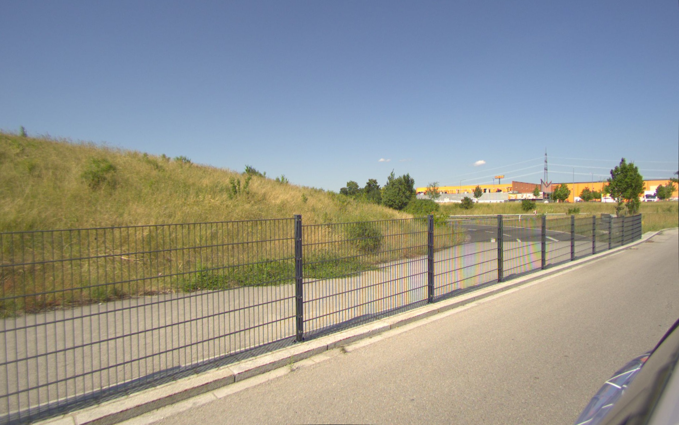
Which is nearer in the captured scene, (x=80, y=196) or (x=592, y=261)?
(x=592, y=261)

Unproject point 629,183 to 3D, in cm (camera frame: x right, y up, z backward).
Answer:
(2529, 207, -3015)

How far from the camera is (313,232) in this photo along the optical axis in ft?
52.1

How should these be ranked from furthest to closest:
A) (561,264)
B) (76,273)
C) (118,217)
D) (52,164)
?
1. (52,164)
2. (118,217)
3. (561,264)
4. (76,273)

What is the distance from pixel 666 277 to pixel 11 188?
1933 cm

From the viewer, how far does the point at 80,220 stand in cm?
1100

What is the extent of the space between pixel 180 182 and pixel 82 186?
459cm

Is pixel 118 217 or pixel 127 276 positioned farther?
pixel 118 217

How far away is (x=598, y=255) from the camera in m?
11.5

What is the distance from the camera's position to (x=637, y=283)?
287 inches

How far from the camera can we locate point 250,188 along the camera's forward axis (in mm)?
20282

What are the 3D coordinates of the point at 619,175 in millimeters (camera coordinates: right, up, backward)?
(25258, 2826, -31214)

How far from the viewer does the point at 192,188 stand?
643 inches

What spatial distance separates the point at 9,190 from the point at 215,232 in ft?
21.9

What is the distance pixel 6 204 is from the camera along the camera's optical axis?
10040 mm

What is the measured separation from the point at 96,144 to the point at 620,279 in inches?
983

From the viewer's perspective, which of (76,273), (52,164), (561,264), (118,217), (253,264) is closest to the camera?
(76,273)

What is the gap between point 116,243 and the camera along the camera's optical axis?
33.2 feet

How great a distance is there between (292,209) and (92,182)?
8516mm

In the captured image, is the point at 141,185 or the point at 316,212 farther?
the point at 316,212

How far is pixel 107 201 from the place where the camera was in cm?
1321

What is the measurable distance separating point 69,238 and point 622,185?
126ft

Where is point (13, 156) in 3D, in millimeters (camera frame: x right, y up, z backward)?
(-13368, 2102, -14612)
